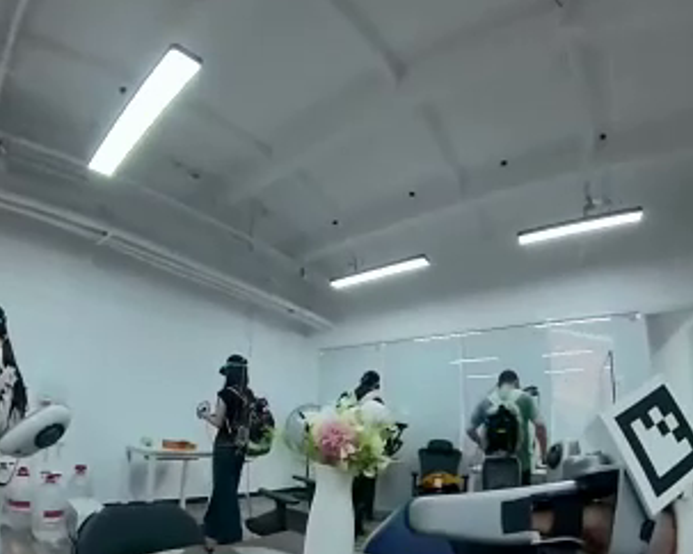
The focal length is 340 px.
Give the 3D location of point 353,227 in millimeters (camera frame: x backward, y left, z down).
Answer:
(-4742, -94, -625)

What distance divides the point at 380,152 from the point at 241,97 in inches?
57.49

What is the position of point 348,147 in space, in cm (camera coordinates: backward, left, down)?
(-362.7, -6.5, -126.9)

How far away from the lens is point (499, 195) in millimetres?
3980

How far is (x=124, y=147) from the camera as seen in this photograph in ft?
6.502

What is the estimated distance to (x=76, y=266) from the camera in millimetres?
2703

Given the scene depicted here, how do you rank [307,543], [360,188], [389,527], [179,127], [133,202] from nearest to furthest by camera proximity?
[307,543], [389,527], [179,127], [133,202], [360,188]

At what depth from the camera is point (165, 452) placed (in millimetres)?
2356

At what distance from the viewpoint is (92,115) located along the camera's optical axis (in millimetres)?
2459

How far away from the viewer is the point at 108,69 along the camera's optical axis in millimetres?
2176

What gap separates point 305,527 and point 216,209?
3.616m

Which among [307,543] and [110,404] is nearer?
[307,543]

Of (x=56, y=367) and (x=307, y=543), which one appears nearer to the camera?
(x=307, y=543)

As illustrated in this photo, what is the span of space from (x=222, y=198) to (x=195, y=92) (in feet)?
4.456

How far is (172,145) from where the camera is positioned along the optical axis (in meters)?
3.151

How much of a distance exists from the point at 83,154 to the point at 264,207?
2164 mm

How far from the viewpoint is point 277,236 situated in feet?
16.321

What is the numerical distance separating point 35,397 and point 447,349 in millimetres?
4715

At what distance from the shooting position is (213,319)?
4.054 meters

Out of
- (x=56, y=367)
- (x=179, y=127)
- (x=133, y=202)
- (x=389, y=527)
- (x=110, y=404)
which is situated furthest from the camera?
(x=133, y=202)

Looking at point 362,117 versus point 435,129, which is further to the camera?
point 435,129

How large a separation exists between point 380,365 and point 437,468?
64.23 inches

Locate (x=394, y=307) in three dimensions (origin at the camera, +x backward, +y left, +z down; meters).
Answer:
(-5.342, -0.699, 0.434)
